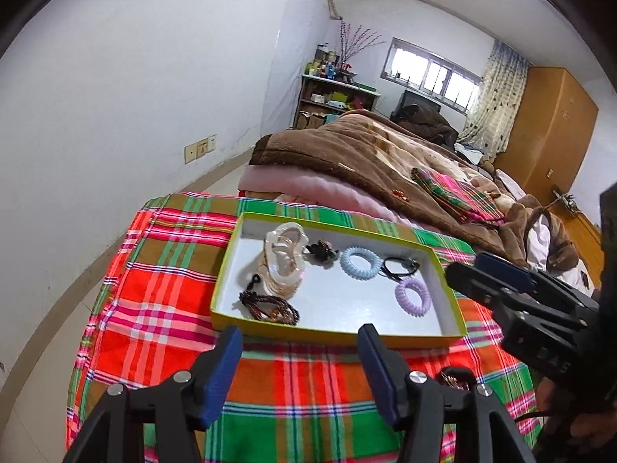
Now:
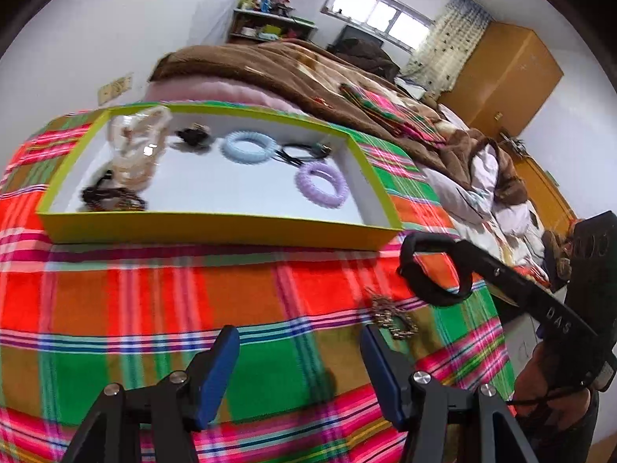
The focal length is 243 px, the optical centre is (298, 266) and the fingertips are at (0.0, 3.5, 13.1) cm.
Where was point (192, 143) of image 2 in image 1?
[318, 257]
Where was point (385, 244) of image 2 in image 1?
[453, 343]
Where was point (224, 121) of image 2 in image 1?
[341, 238]
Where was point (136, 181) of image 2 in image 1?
[287, 292]
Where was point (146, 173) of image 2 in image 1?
[295, 287]
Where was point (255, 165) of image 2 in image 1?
[367, 281]
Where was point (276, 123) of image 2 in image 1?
[379, 241]
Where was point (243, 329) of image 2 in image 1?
[366, 403]
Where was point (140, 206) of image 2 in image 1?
[293, 315]
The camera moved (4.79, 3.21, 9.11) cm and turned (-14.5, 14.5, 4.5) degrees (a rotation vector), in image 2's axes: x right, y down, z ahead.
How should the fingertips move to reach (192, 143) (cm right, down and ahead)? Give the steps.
Same point in image 1: (318, 257)
Lens distortion: too large to triangulate
Depth by eye ≈ 18.9 cm
Right of the camera ≈ -9.9 cm
Down from the camera ≈ -11.5 cm
From the fingertips = (right, down, depth) − fingertips = (-9.9, -11.5, 18.9) − (0.0, 3.5, 13.1) = (-9.9, -15.0, 5.8) cm
Between the fingers? no
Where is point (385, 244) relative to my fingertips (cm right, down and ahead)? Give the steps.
Same point in image 1: (453, 343)
Lens distortion: too large to triangulate
Depth by eye ≈ 20.1 cm
Right of the camera ≈ 7.6 cm
Down from the camera ≈ -1.9 cm
From the fingertips = (right, down, depth) − fingertips = (7.6, -1.9, 20.1) − (0.0, 3.5, 13.1) = (7.6, -5.4, 7.0) cm
Between the fingers? no
